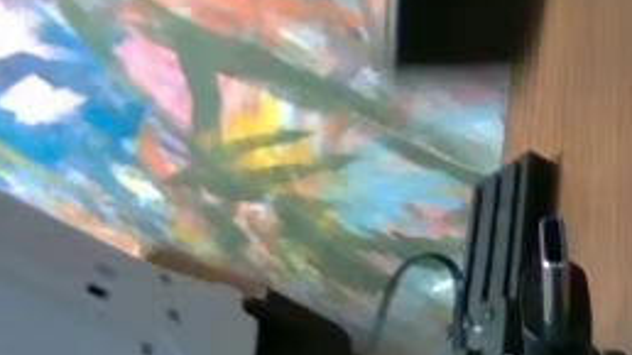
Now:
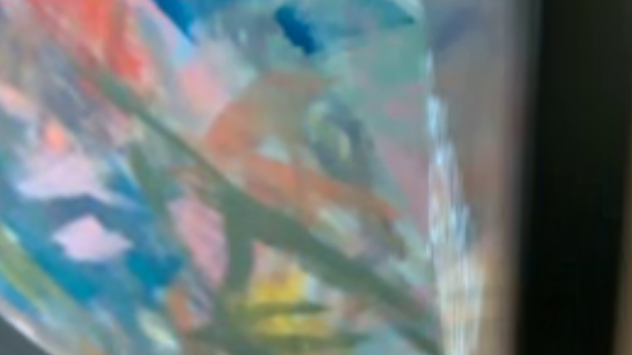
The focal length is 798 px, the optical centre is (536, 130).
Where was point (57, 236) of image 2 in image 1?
[2, 101]
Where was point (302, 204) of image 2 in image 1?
[260, 26]
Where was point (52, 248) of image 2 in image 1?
[1, 115]
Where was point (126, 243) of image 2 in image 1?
[79, 98]
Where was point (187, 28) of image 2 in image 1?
out of view
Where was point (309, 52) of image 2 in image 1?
out of view
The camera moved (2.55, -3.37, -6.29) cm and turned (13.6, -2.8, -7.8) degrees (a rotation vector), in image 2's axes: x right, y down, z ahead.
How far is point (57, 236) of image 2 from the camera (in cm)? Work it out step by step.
In image 1: (2, 101)
Lens distortion: too large to triangulate
Depth ≈ 124.5 cm
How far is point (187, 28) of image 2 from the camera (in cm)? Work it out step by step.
In image 1: out of view, so can't triangulate
Depth ≈ 91.6 cm
